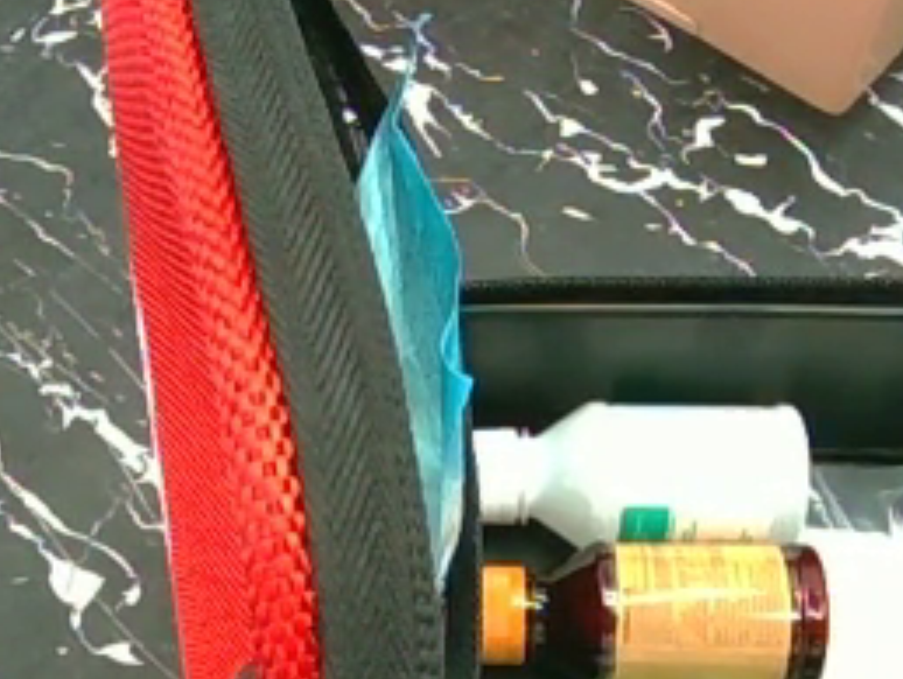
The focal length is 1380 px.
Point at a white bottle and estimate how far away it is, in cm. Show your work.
Location: (617, 470)
Endpoints: (642, 407), (642, 540)
Apparent span = 540 - 407 = 133 px
Actual span ≈ 4.0 cm
Distance = focal length * actual span / apparent span = 1380 * 4.0 / 133 = 41.5 cm
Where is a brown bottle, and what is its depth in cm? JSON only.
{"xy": [642, 617], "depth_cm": 37.9}
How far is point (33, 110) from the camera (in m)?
0.531
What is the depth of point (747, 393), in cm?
41.0
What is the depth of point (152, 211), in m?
0.117
